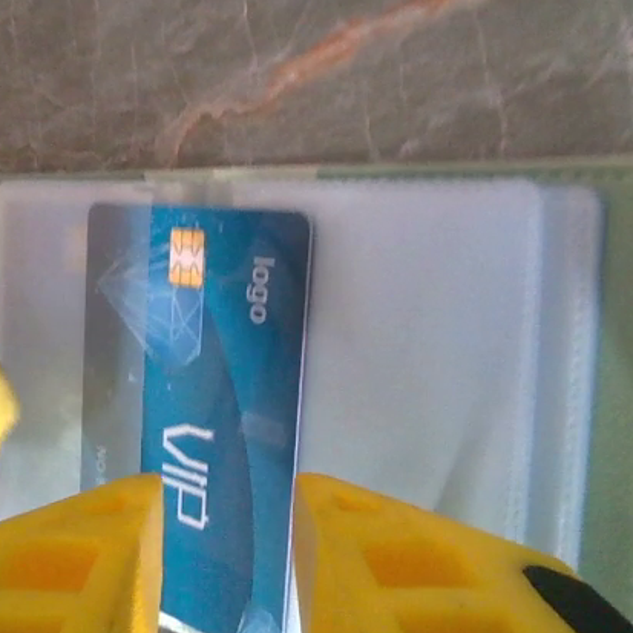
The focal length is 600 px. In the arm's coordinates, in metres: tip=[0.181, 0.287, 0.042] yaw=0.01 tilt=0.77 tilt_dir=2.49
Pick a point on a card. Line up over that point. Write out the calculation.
Card: pixel (207, 359)
Where the gripper would land: (292, 470)
Offset right in the picture ~ -0.019 m
Offset up in the picture ~ 0.019 m
Picture right, in the arm's axes = (cos(yaw), sin(yaw)) = (cos(0.01), sin(0.01)) = (1.000, 0.010)
Picture up, in the arm's axes = (-sin(yaw), cos(yaw)) = (-0.010, 1.000)
Move = offset right * picture right + offset up * picture up = -0.019 * (1.000, 0.010) + 0.019 * (-0.010, 1.000) = (-0.019, 0.019) m
New position = tip + move = (0.181, 0.287) + (-0.019, 0.019) = (0.162, 0.306) m
Distance to move = sqrt((-0.019)**2 + 0.019**2) = 0.027 m
Lined up before the move (within 0.02 m)? 0.027 >= 0.02, so no
